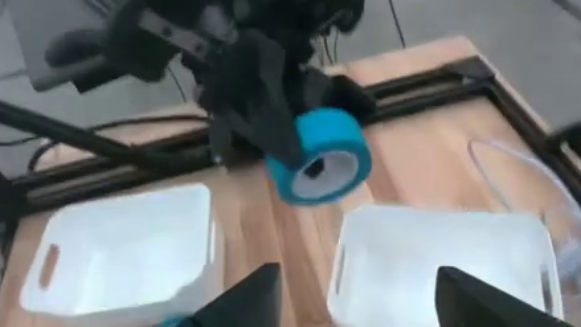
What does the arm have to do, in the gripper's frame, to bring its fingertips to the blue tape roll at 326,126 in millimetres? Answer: left: 8; up: 14; forward: 145
